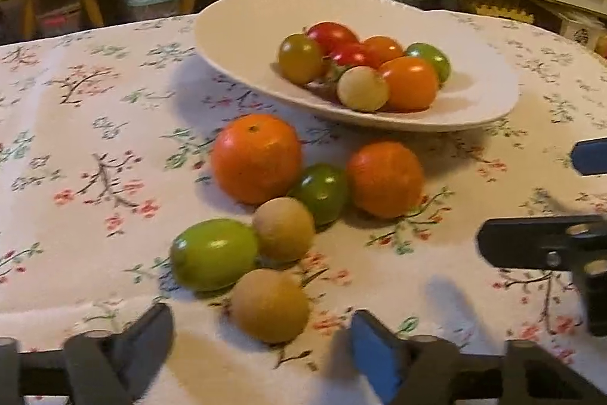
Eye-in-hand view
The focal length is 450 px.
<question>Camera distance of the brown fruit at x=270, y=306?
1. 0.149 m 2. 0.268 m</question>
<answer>1</answer>
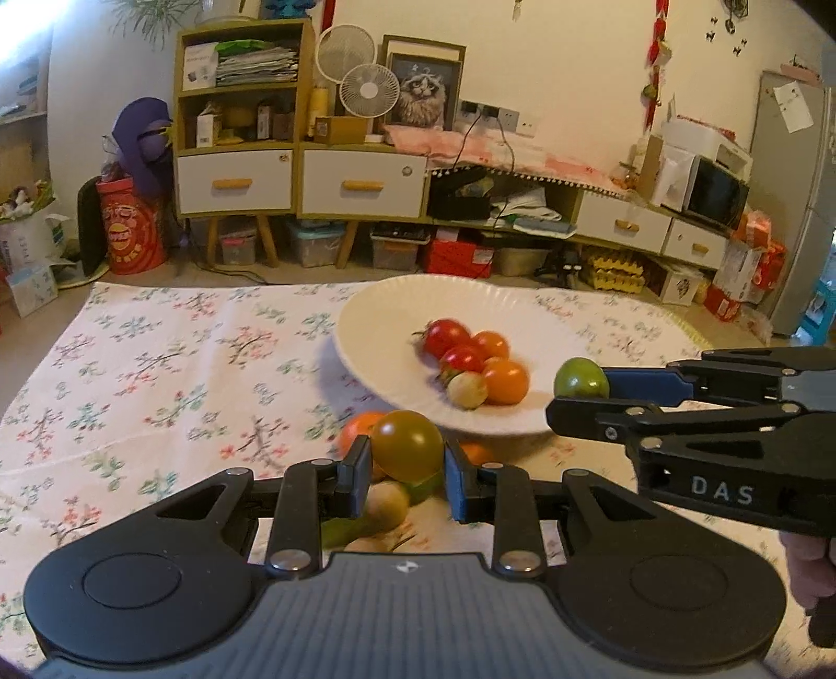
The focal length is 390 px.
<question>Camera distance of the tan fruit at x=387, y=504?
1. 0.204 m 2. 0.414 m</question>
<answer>1</answer>
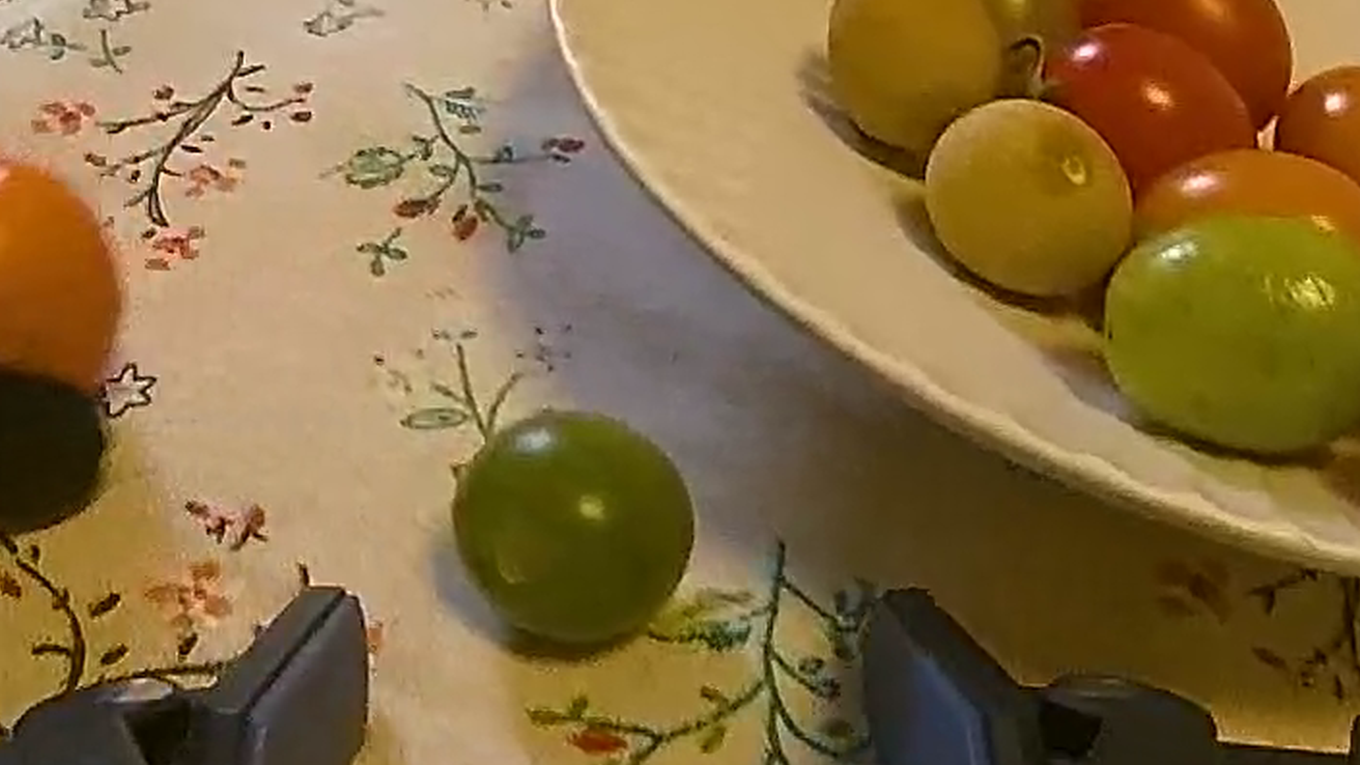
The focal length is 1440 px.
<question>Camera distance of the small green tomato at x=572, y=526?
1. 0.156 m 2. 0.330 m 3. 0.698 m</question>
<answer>1</answer>
